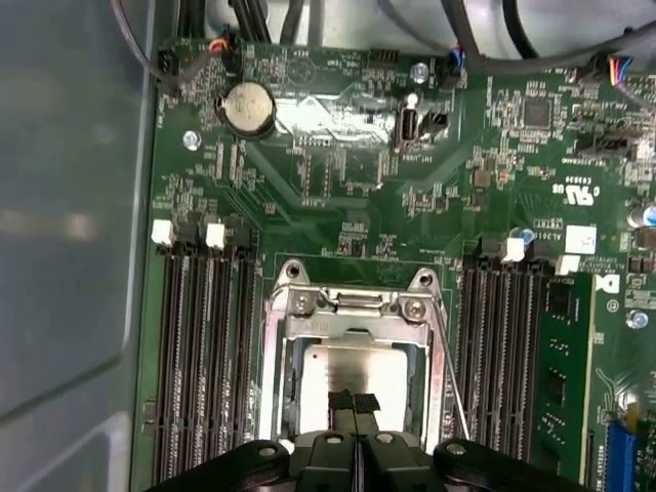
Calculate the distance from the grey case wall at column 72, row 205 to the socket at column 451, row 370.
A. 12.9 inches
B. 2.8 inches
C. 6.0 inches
C
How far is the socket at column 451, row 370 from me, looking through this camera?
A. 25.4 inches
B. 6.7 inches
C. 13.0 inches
B
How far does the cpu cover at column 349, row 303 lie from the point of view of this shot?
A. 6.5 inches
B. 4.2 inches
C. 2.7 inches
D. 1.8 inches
A
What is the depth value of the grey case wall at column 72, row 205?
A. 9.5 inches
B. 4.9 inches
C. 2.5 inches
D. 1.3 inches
B
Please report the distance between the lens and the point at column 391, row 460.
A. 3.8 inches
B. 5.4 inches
A
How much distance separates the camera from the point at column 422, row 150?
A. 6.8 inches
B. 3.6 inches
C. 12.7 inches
A
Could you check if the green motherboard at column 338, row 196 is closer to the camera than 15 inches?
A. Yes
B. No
A
